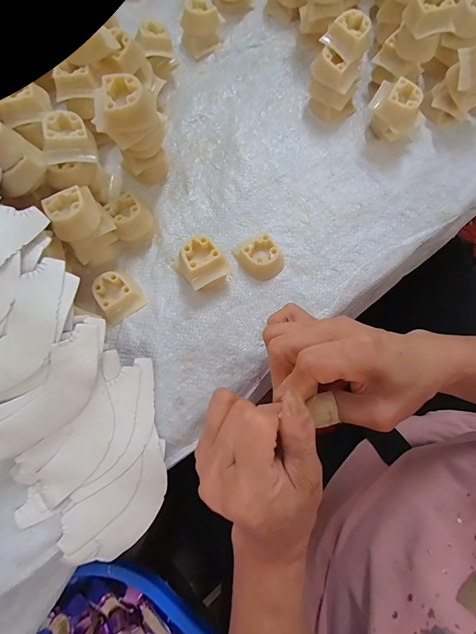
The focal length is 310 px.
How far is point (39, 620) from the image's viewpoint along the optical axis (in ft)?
0.864

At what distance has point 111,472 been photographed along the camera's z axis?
9.56 inches

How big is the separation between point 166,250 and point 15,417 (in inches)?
7.00

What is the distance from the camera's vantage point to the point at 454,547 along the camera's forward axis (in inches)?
8.02

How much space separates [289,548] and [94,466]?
6.07 inches

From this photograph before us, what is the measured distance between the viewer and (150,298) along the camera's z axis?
0.286m

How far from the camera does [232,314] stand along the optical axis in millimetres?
280

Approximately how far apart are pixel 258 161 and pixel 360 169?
0.107 m

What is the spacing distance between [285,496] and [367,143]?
34.1 centimetres

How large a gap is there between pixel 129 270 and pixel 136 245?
1.06 inches

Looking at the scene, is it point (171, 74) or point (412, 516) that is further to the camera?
point (171, 74)

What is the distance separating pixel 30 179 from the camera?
9.60 inches

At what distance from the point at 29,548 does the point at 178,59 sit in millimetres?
499

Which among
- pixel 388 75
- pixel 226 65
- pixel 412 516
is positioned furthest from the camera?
pixel 226 65

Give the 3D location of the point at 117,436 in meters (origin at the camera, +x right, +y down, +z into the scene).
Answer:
(-0.094, 0.094, 0.244)

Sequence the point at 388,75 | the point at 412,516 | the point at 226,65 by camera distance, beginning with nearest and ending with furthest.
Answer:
1. the point at 412,516
2. the point at 388,75
3. the point at 226,65

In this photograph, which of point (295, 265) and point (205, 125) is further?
point (205, 125)

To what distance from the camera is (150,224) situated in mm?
285

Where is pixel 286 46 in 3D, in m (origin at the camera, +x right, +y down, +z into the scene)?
(0.057, -0.318, 0.352)

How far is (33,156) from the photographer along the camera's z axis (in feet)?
0.797

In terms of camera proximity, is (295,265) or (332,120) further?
(332,120)

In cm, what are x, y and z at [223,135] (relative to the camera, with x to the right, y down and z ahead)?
(-1.5, -19.7, 32.8)

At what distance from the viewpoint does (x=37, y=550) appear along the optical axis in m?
0.236
